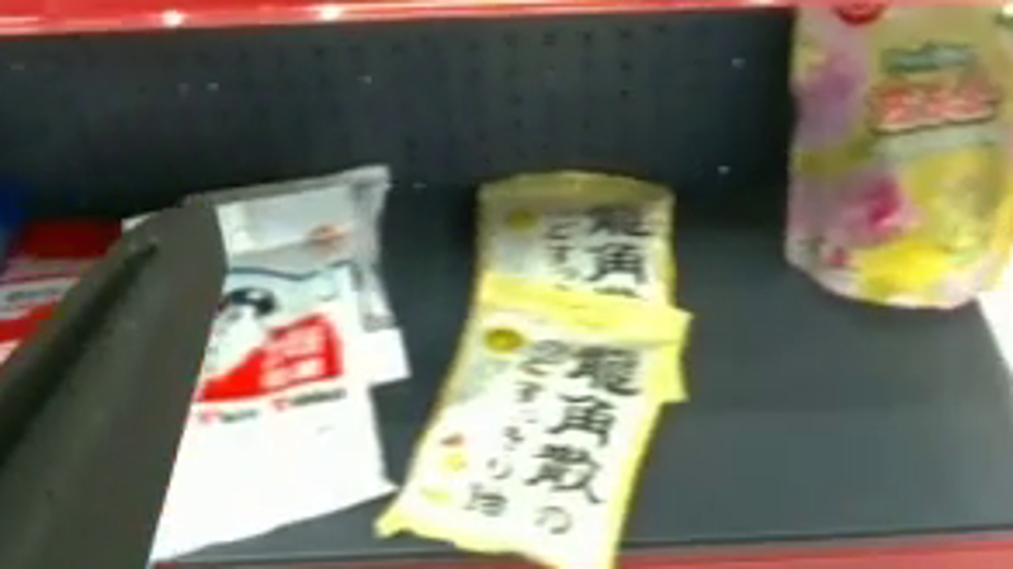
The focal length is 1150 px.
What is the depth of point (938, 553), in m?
0.649
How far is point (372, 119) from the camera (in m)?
0.783
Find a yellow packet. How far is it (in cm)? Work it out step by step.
Pixel: (563, 379)
Opposite edges: (447, 388), (641, 464)
Apparent size = sqrt((641 - 447)**2 + (464 - 388)**2) = 208 px
Physical size ~ 12.4 cm
Depth = focal length * physical size / apparent size = 1150 * 12.4 / 208 = 68.6 cm
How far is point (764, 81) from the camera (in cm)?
77.1
